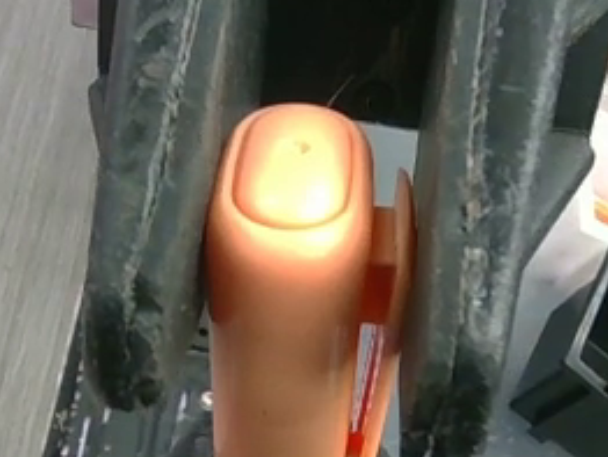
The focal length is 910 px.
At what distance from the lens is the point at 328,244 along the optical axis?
0.246 ft

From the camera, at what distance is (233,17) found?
81mm

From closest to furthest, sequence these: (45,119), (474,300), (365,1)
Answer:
(474,300), (365,1), (45,119)

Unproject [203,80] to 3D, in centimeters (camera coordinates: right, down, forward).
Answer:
(-0.8, -1.2, 7.4)

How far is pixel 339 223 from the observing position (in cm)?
7.6

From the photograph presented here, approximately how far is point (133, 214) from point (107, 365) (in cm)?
1.1

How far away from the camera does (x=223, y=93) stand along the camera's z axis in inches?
3.18

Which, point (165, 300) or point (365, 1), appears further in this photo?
point (365, 1)

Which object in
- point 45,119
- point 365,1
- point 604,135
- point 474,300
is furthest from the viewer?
point 604,135

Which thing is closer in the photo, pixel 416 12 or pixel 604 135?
pixel 416 12

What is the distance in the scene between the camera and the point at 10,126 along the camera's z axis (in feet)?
1.892

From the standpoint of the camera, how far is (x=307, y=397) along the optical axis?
8.4 centimetres

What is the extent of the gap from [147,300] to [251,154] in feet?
0.059

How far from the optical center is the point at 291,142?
0.079 m

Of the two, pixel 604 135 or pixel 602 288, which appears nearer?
pixel 602 288

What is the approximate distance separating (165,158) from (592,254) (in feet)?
2.031

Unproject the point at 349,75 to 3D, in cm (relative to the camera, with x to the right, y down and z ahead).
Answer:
(0.7, -2.2, 13.6)

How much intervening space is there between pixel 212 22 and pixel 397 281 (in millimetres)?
27

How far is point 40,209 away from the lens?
55.2 cm

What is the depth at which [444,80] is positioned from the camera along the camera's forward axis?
7.3 centimetres

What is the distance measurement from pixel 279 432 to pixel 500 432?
0.540 meters

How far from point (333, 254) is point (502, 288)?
0.050 feet

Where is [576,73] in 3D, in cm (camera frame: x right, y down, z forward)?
(3.7, -2.1, 12.7)
